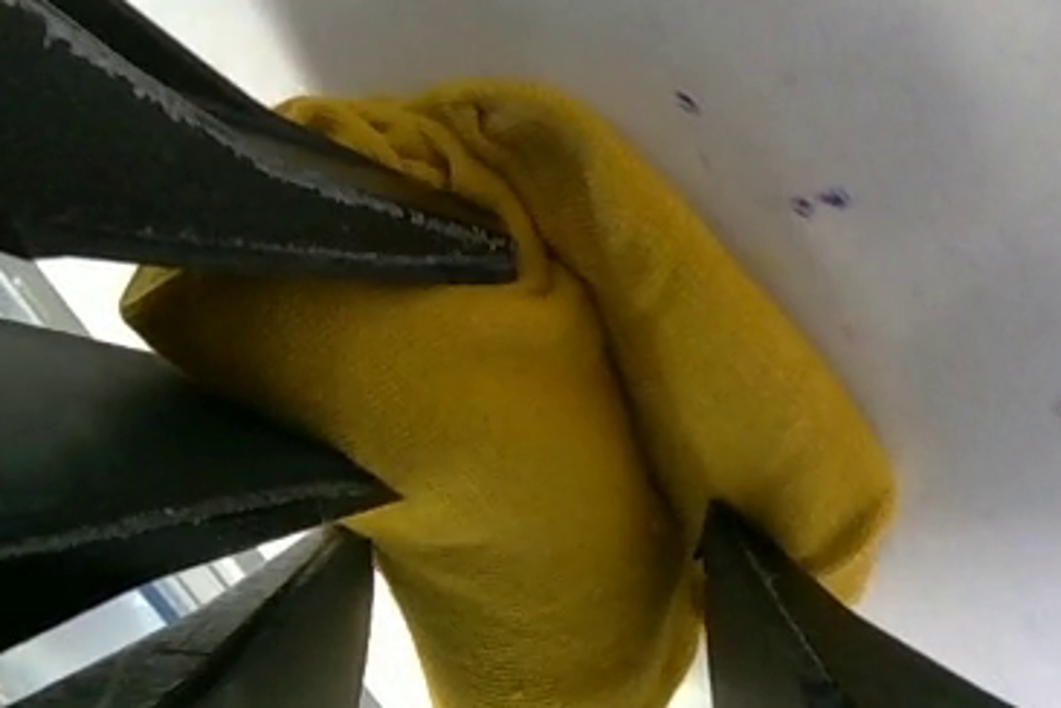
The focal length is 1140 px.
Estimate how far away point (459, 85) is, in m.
0.121
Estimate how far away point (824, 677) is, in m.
0.089
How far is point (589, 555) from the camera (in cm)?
12.9
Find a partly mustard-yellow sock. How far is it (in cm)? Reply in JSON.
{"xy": [558, 422], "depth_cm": 12.3}
